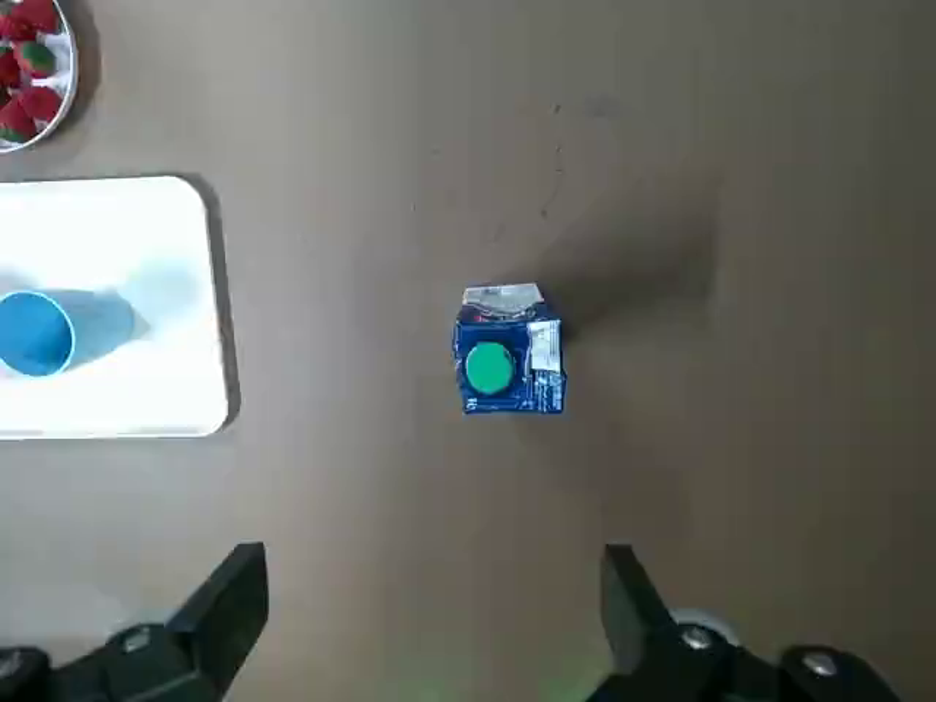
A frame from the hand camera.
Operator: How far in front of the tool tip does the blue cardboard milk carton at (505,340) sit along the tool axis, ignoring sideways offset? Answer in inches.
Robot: 9.3 in
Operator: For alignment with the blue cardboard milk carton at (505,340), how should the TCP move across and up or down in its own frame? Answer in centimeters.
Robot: right by 3.2 cm; up by 3.7 cm
